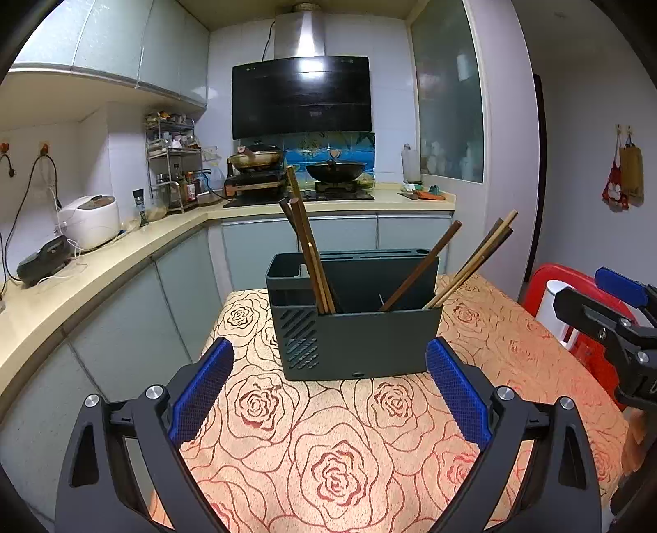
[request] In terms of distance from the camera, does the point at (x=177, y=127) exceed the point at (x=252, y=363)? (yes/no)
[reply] Yes.
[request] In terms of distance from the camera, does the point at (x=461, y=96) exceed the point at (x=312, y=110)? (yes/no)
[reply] No.
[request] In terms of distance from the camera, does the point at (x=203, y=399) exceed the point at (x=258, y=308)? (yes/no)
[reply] No.
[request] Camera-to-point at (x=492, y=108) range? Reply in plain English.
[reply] The estimated depth of the point at (x=492, y=108) from the camera is 65.3 cm.
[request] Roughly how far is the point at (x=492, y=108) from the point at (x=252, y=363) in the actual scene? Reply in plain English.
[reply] The point at (x=252, y=363) lies at a distance from the point at (x=492, y=108) of about 109.9 cm.
